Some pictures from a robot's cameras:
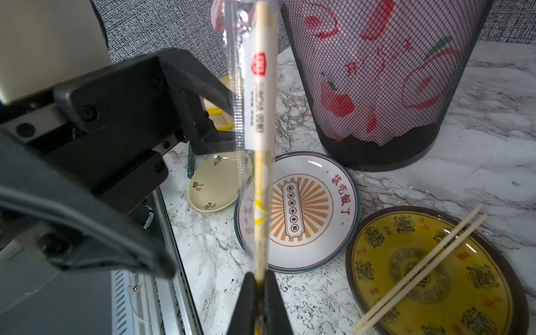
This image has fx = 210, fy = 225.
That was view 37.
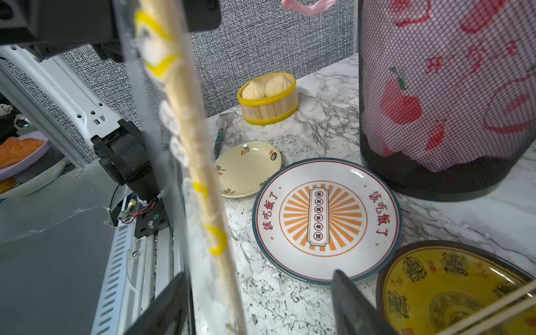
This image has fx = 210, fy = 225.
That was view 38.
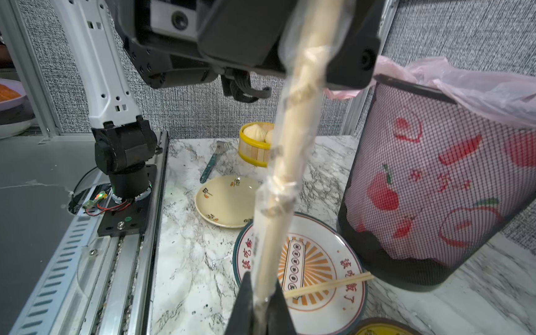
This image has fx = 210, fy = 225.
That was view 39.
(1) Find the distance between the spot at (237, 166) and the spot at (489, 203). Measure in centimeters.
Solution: 47.2
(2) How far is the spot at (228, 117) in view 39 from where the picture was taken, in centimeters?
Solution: 74.4
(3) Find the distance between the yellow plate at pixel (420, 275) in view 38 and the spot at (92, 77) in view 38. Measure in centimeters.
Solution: 80.6
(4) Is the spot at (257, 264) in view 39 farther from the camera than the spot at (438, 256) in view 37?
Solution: No
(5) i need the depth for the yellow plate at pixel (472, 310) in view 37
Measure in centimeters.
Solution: 21.3
